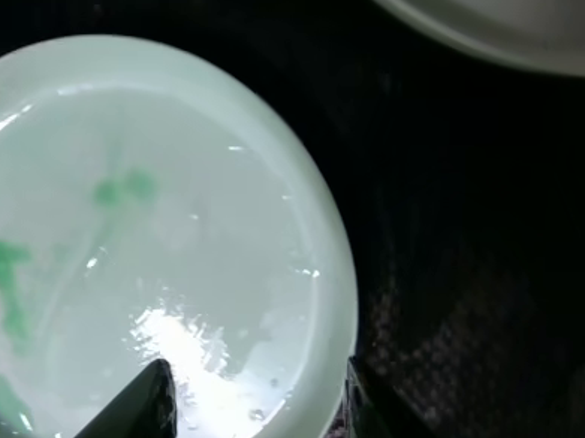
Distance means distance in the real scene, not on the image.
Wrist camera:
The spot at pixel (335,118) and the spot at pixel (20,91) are 116 millimetres apart.
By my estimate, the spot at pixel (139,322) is 183 millimetres from the camera.
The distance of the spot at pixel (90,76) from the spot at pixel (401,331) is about 143 millimetres.
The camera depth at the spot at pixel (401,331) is 175 millimetres.
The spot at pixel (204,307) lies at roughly 180 millimetres from the camera.
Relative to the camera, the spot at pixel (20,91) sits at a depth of 172 millimetres.
